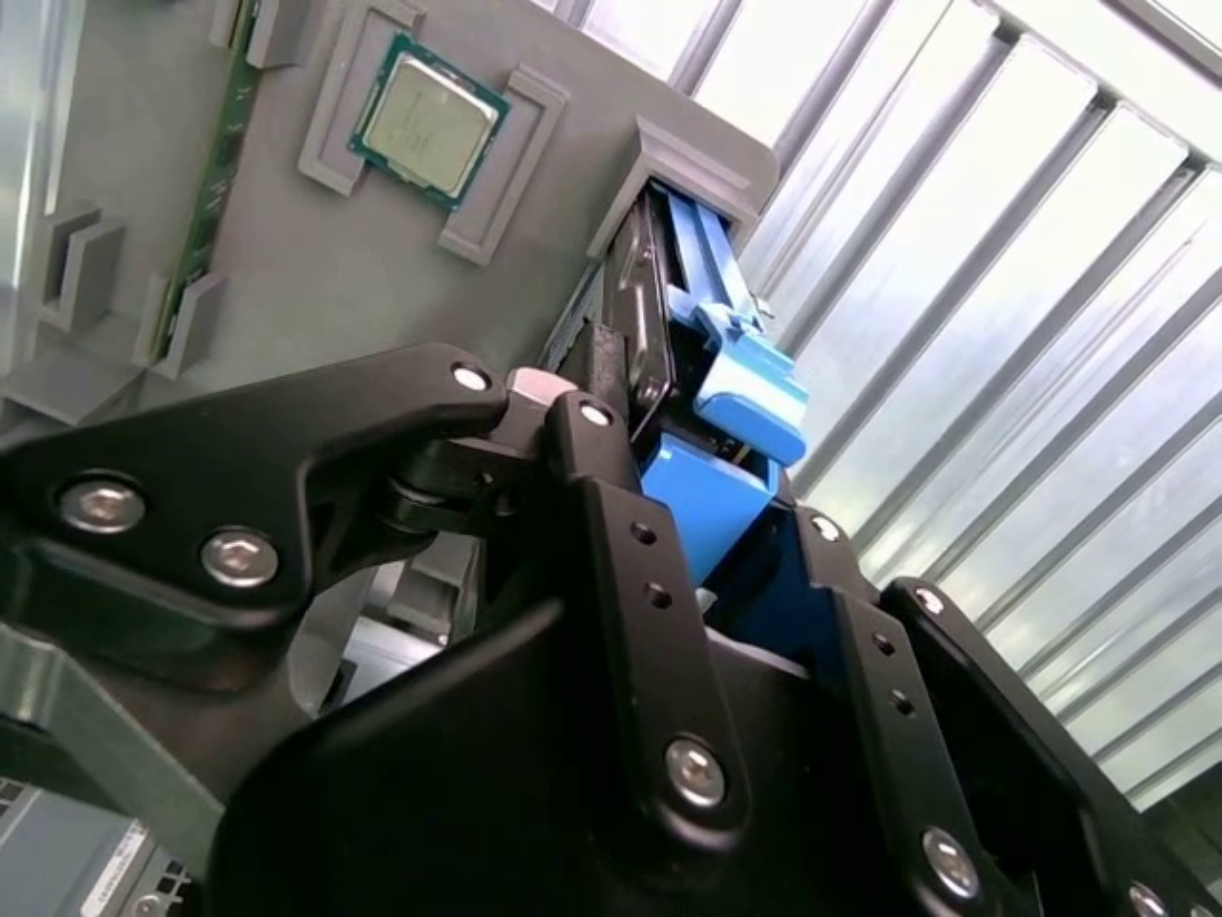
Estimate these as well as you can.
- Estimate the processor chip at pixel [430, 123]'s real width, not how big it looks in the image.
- 0.037 m.
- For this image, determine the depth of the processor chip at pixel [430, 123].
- 0.224 m.
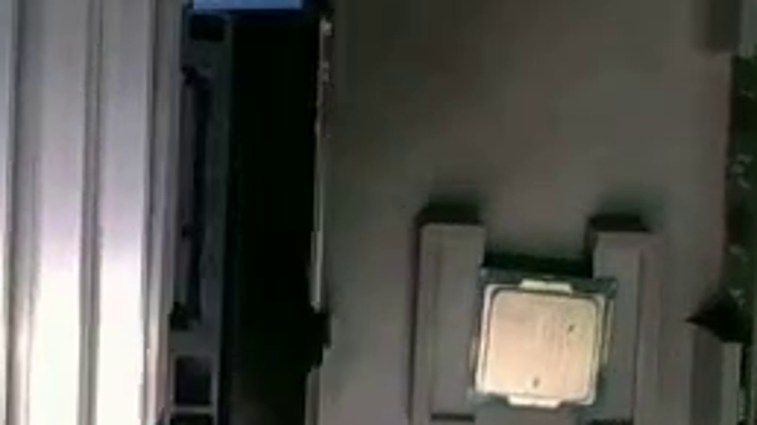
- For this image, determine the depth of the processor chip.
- 0.311 m.
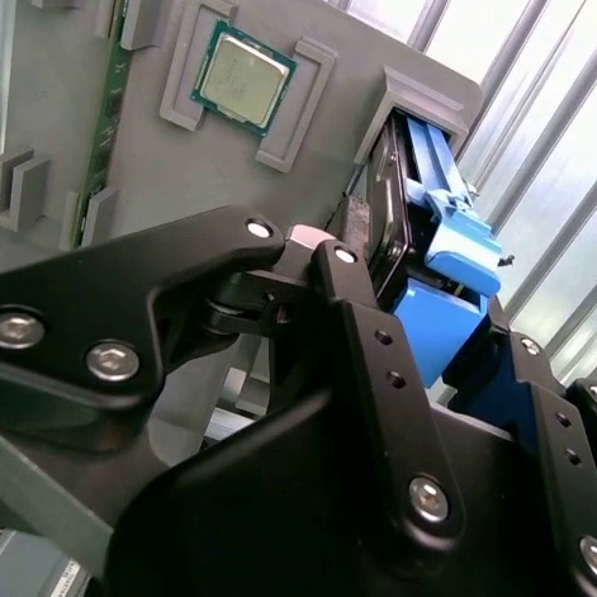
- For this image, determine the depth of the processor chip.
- 0.220 m.
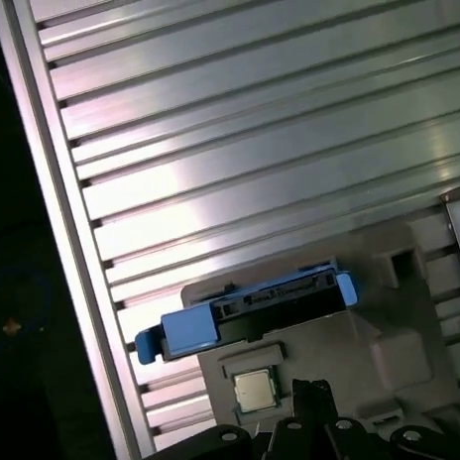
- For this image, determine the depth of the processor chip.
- 0.338 m.
